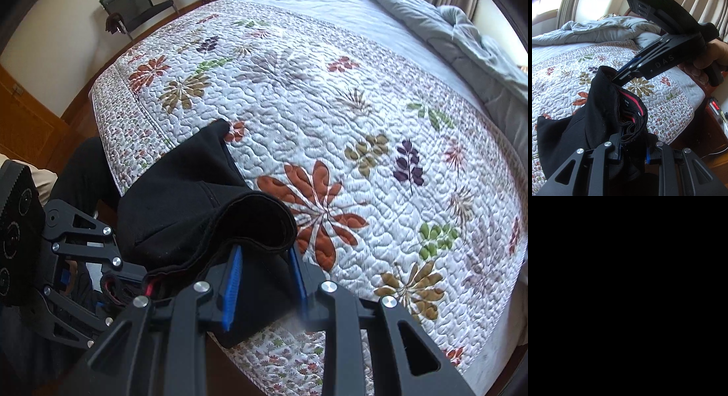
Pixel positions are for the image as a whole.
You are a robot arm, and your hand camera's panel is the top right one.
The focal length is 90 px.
the black pants at <603, 108> further from lens than pixel <590, 39>
Answer yes or no.
Answer: No
the quilted bed at <558, 78> further from lens than pixel <658, 61>
Answer yes or no.
Answer: Yes
pixel <633, 25> further from lens than pixel <631, 87>
Answer yes or no.
Answer: Yes
